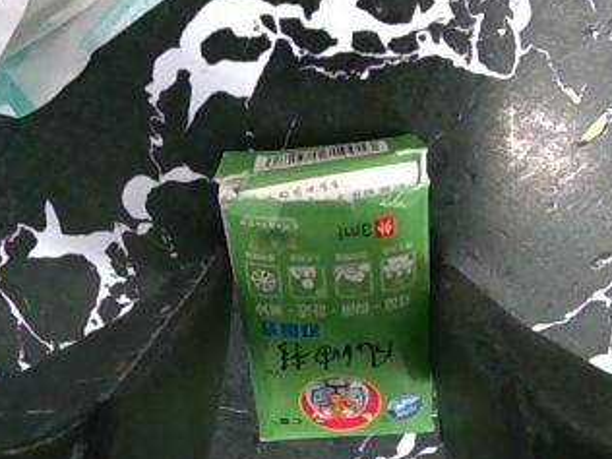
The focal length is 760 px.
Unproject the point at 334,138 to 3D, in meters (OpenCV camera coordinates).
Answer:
(0.005, -0.016, 0.135)

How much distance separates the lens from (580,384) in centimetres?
8.6

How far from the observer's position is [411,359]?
140 mm

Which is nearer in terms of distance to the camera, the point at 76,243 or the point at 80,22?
the point at 80,22

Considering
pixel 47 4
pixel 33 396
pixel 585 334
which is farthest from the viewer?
pixel 585 334

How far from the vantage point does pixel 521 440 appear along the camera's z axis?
7.8 cm

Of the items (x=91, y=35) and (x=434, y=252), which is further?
(x=434, y=252)

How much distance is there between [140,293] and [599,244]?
0.092 m

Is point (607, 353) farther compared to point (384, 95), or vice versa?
point (607, 353)

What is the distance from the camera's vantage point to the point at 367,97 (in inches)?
5.13

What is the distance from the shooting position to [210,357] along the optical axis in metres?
0.135

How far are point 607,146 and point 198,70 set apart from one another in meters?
0.073

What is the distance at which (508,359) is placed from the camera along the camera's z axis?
3.70 inches

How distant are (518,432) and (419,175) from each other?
0.053 meters

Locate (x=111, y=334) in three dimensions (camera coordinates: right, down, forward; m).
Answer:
(-0.026, 0.014, 0.105)

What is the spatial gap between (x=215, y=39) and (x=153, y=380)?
59 mm

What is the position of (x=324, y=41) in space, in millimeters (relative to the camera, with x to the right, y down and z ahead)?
(3, -31, 125)

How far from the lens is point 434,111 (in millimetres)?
131

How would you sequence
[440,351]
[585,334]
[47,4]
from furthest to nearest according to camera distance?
[585,334]
[440,351]
[47,4]

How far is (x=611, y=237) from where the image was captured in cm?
14.4

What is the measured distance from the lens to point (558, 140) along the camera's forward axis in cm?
13.3
